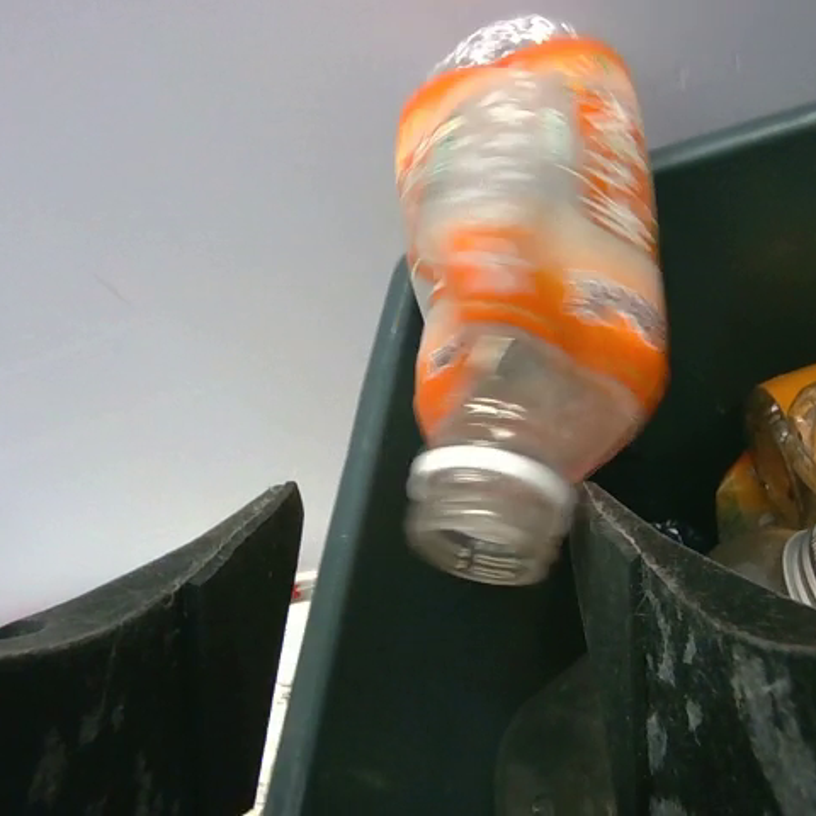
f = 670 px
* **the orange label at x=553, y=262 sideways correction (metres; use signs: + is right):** 0.03
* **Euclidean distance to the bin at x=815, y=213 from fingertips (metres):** 0.16
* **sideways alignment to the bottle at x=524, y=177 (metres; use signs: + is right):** 0.02
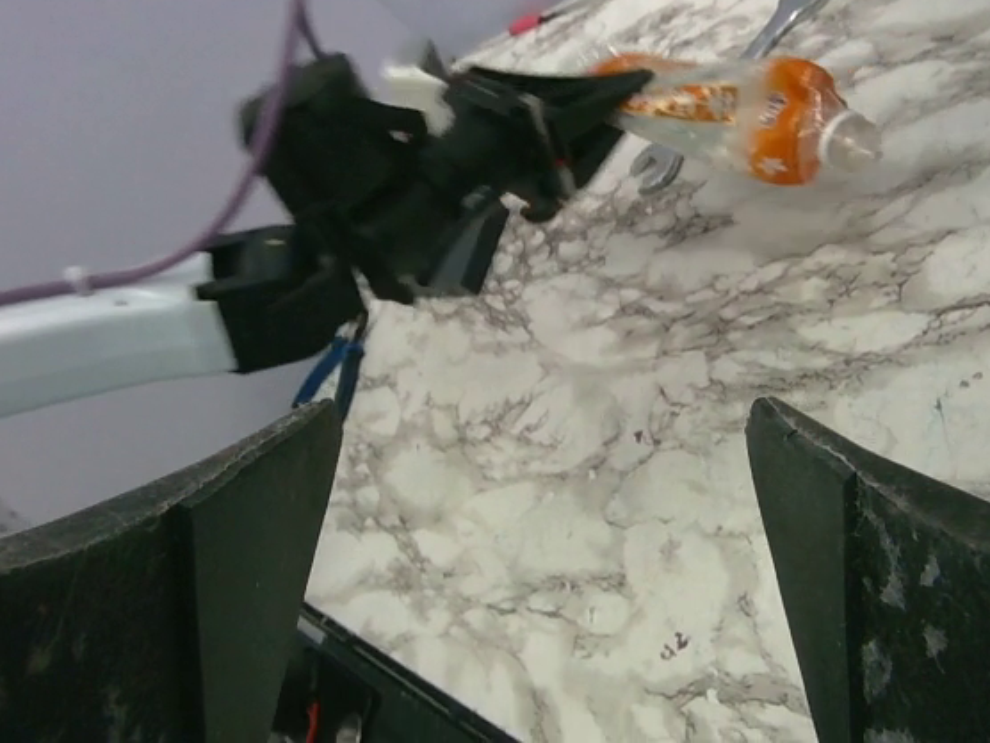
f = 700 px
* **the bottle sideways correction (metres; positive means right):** 0.12
